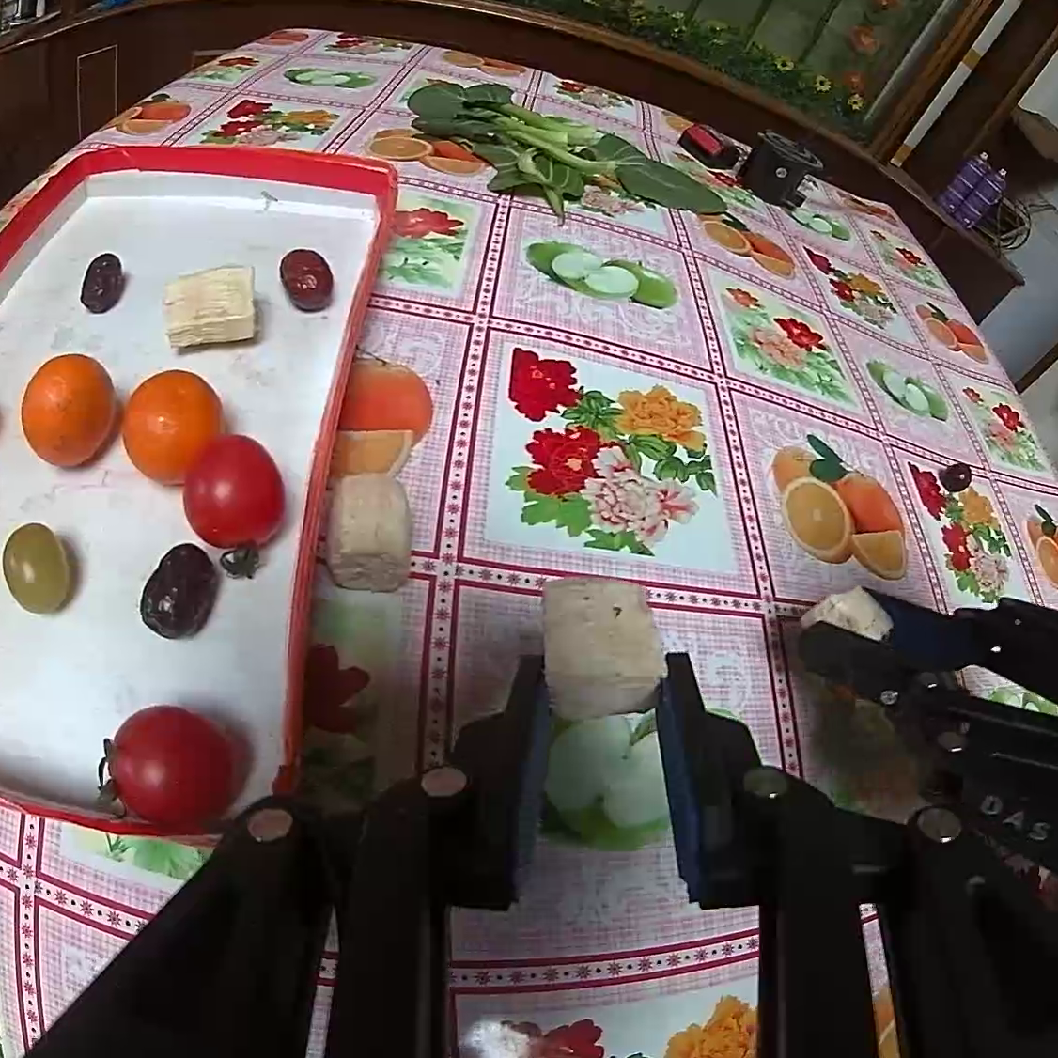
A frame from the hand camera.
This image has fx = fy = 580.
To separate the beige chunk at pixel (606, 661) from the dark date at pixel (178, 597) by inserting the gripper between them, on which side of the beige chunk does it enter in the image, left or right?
Left
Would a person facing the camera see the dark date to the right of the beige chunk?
Yes
